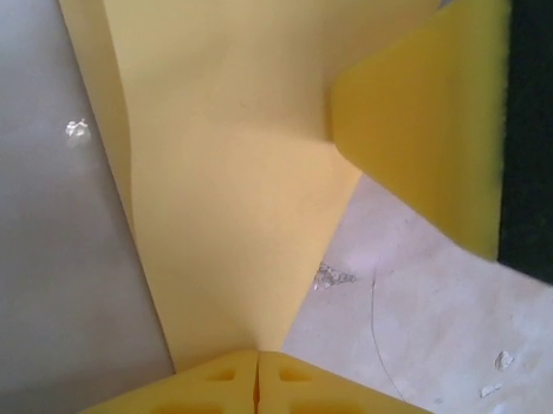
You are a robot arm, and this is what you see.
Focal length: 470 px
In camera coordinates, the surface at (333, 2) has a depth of 3.8 inches.
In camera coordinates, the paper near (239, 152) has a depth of 3.4 inches.
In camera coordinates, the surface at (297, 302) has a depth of 3.9 inches.
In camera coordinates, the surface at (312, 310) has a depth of 4.0 inches.
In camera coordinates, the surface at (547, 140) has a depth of 2.0 inches.
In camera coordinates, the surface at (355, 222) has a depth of 4.2 inches.
